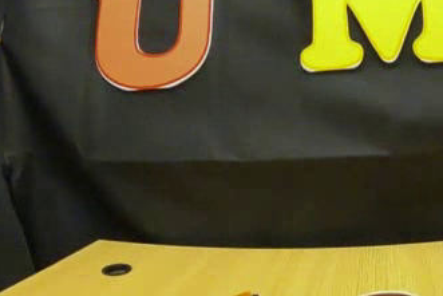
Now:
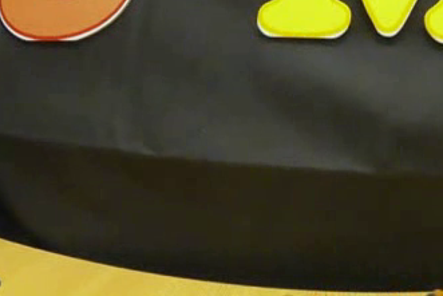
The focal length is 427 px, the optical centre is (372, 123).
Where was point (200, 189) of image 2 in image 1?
[276, 179]
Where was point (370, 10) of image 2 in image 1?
[375, 45]
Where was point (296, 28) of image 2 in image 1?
[327, 64]
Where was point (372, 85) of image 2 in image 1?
[383, 96]
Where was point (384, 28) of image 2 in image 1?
[386, 57]
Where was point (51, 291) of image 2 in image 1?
[168, 269]
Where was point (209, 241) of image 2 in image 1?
[285, 215]
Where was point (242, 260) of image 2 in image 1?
[310, 226]
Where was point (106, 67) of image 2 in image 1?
[197, 103]
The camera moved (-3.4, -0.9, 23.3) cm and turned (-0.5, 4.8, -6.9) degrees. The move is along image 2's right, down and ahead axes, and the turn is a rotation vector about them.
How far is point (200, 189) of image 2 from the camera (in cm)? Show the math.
Match in image 1: (276, 179)
Lens distortion: too large to triangulate
Estimated depth ≈ 46.9 cm
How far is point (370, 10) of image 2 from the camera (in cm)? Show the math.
Match in image 1: (375, 45)
Lens distortion: too large to triangulate
Estimated depth ≈ 47.5 cm
